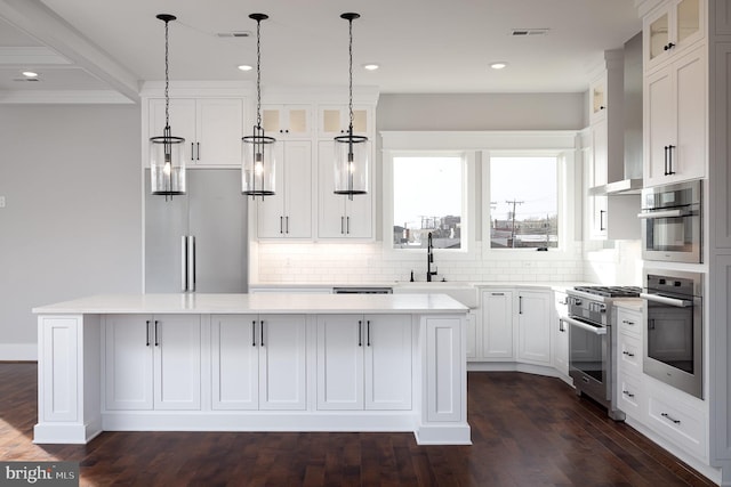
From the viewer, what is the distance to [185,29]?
486cm

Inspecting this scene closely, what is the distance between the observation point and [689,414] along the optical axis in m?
3.68

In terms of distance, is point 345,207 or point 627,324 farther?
point 345,207

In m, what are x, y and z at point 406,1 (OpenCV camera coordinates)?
(0.28, -1.68, 4.30)

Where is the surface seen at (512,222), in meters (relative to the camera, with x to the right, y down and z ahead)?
(1.68, -0.24, 7.10)

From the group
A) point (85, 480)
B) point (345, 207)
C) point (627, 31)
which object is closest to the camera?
point (85, 480)

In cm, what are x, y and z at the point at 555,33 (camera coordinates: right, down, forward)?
(153, -169, 500)

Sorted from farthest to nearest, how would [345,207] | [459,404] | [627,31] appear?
[345,207]
[627,31]
[459,404]

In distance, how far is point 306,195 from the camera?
6.71m

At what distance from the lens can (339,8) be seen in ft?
14.5

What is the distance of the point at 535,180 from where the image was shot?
7125 mm

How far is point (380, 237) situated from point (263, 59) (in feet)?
7.89

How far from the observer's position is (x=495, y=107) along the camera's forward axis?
7020 millimetres

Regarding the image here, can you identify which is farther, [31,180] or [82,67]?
[31,180]

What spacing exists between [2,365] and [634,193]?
6.71 metres

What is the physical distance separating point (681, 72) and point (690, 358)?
1738 mm

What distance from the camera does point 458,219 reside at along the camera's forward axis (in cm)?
717

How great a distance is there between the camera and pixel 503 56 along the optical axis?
5.60 meters

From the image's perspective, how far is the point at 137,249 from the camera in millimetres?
7059

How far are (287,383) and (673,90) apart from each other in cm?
322

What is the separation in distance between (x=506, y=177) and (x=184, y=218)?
3.59 meters

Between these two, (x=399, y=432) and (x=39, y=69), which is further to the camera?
(x=39, y=69)

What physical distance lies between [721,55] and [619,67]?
7.10ft
